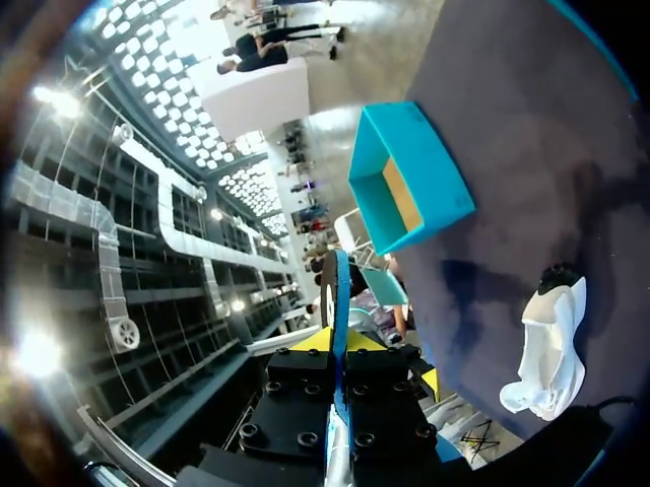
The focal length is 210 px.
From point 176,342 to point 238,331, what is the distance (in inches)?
109.78

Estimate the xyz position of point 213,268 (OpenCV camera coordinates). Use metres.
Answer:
(-4.219, 0.640, 6.316)

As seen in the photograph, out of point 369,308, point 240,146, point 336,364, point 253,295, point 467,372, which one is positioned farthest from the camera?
point 253,295

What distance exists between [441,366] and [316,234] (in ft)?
23.060

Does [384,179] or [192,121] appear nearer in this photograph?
[384,179]

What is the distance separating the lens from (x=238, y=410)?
14.837 ft

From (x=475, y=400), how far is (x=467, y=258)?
524 mm

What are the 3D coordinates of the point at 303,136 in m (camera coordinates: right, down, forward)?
(-1.258, -3.960, 6.689)

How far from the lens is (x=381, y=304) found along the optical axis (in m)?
1.355

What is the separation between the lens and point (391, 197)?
740 millimetres

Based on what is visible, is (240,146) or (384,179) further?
(240,146)

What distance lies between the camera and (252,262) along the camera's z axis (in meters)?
7.446

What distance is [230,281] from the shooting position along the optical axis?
6.654 metres

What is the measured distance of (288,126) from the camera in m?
6.491

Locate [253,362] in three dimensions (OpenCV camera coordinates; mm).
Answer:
(-3051, 4041, 6420)

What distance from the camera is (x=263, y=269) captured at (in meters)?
7.642

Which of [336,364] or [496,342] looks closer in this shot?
[336,364]

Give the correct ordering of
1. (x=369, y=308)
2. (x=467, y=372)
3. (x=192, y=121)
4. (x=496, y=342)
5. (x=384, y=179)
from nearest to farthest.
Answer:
(x=496, y=342)
(x=467, y=372)
(x=384, y=179)
(x=369, y=308)
(x=192, y=121)

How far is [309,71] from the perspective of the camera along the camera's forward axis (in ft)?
12.159

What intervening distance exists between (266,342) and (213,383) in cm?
256.0

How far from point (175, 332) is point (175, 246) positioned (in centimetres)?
227.1

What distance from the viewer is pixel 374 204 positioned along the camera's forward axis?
73.0 centimetres

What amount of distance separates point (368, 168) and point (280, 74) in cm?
503.8
